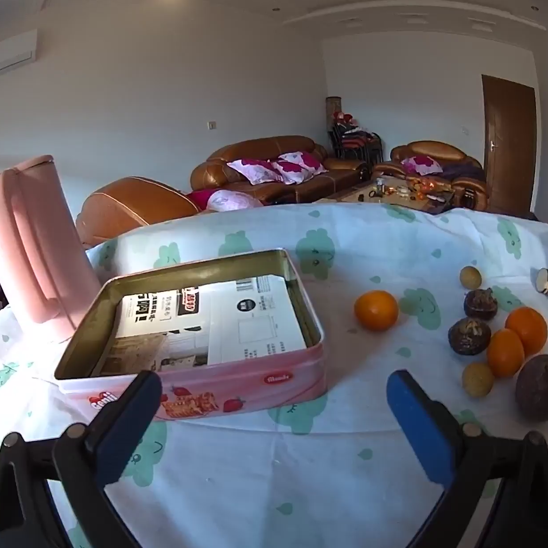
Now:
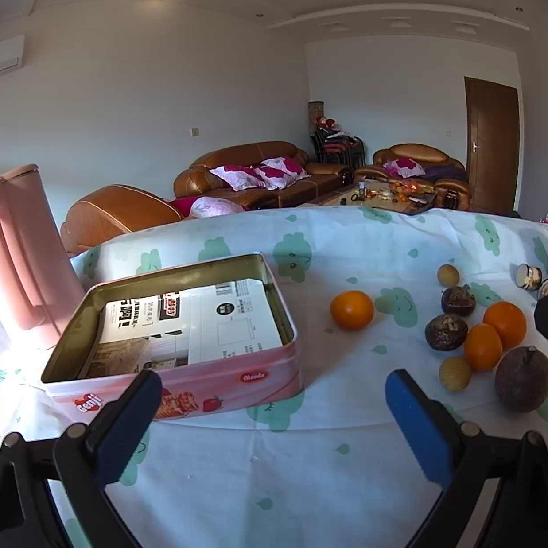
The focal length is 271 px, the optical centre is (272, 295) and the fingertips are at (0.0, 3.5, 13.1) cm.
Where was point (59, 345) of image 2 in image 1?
[73, 339]
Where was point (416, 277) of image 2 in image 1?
[439, 278]
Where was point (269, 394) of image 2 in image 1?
[293, 395]
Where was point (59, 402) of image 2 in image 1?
[72, 398]
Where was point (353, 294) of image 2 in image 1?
[378, 294]
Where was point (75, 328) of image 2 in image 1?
[91, 321]
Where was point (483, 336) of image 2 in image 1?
[505, 341]
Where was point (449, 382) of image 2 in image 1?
[472, 388]
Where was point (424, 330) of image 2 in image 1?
[447, 333]
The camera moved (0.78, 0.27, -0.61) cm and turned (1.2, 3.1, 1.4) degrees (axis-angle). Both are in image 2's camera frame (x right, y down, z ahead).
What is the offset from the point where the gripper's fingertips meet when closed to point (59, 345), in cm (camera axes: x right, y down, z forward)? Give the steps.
Same point in image 1: (73, 339)
Lens distortion: too large to triangulate
Depth ≈ 17.7 cm
Right of the camera ≈ -18.4 cm
Down from the camera ≈ 4.4 cm
From the fingertips = (right, down, depth) − fingertips = (-18.4, 4.4, 17.7) − (0.0, 3.5, 13.1) = (-18.4, 0.9, 4.6) cm
Between the fingers? no
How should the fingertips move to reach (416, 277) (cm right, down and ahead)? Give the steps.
Same point in image 1: (439, 278)
Lens distortion: too large to triangulate
Depth ≈ 29.8 cm
Right of the camera ≈ 17.5 cm
Down from the camera ≈ -2.2 cm
From the fingertips = (right, down, depth) − fingertips = (17.5, -2.2, 29.8) − (0.0, 3.5, 13.1) = (17.5, -5.7, 16.7) cm
Between the fingers? no
